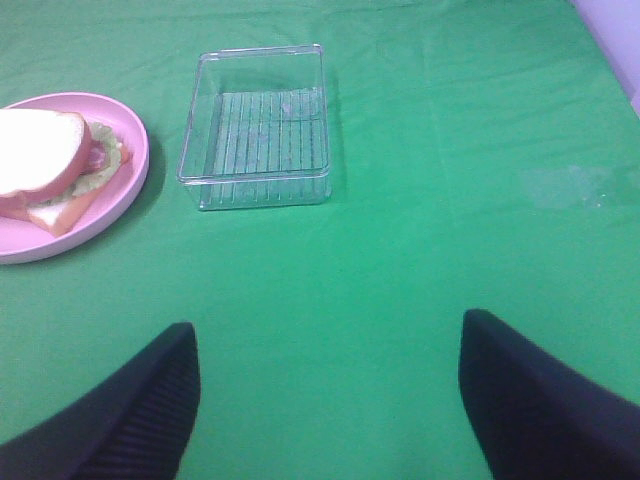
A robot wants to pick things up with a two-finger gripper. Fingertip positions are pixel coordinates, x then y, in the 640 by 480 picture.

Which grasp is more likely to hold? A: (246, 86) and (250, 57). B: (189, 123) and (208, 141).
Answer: A

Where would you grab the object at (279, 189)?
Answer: [[176, 126], [223, 129]]

